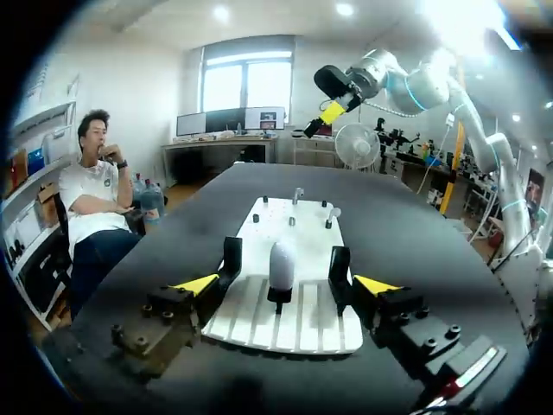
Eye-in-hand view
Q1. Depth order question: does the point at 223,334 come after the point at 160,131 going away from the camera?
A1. No

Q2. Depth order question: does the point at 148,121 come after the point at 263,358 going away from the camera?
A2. Yes

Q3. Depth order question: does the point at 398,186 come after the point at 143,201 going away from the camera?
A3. No

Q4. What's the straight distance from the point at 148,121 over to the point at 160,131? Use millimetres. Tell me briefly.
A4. They're about 310mm apart.

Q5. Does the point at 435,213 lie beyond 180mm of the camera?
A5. Yes

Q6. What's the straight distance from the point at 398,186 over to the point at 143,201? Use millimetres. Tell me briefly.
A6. About 2085mm, straight-line.

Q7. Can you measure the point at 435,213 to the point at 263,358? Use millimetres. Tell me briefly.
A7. They're about 514mm apart.

